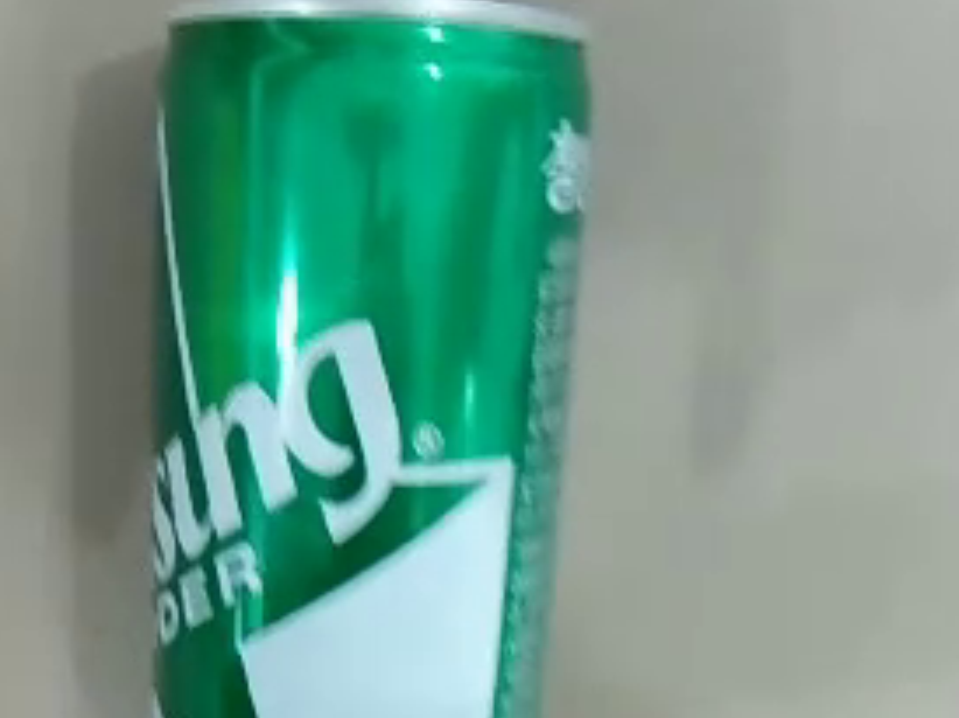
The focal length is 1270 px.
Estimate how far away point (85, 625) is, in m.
0.189
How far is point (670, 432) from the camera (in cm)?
18.9
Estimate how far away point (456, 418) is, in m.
0.133
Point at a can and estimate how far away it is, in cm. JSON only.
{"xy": [351, 569], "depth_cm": 13.6}
